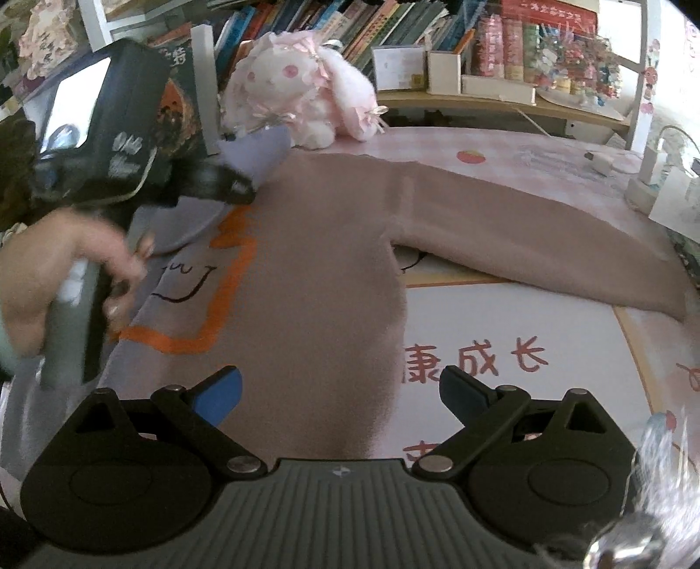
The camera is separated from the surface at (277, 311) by 22.6 centimeters.
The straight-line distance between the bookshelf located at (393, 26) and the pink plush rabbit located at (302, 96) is 23.1 centimeters.
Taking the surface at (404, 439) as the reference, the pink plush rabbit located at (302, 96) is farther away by 19.8 centimeters.
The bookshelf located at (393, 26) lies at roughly 39.7 centimeters from the camera.
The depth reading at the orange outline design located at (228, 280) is 25.7 centimeters.
